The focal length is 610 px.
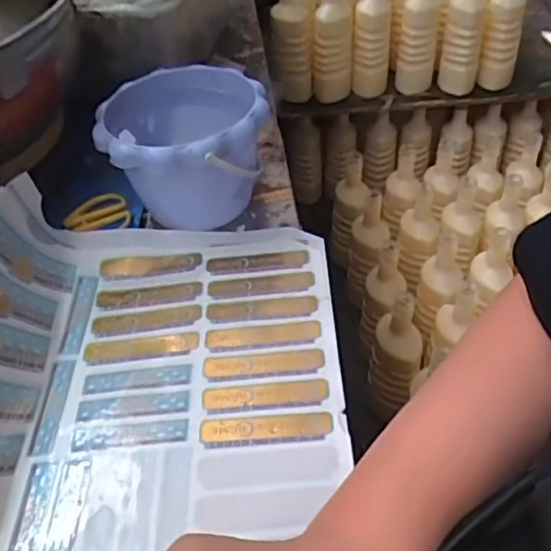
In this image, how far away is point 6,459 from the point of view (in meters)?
0.437

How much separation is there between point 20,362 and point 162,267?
14.4 centimetres

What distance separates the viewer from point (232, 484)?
40.6cm

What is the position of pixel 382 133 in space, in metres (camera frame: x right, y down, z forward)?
(0.240, -0.318, 1.349)

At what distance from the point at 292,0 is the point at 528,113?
560 millimetres

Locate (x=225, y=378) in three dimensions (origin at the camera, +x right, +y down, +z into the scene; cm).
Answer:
(-3.8, 7.9, 46.5)

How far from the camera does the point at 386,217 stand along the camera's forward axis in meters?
1.229

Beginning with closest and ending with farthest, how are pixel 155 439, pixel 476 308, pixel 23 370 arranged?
pixel 155 439
pixel 23 370
pixel 476 308

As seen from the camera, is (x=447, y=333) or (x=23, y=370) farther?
(x=447, y=333)

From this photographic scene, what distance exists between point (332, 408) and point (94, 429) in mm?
174

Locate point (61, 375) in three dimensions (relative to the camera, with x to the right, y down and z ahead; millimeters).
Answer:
(-170, 79, 485)

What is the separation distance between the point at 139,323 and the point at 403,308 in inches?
18.40

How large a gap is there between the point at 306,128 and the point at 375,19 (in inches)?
10.12

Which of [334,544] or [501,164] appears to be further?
[501,164]

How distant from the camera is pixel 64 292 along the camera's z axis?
0.537 meters

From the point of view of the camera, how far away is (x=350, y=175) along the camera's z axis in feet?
3.775

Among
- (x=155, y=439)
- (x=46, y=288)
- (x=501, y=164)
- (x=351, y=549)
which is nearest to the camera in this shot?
(x=351, y=549)

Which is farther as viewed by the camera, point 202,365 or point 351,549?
point 202,365

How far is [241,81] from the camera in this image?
55.8cm

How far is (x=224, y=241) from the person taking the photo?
0.574 metres

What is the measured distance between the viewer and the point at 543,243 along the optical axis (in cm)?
36.4

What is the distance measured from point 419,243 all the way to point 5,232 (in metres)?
0.778

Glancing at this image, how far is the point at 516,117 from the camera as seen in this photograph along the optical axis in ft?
4.263
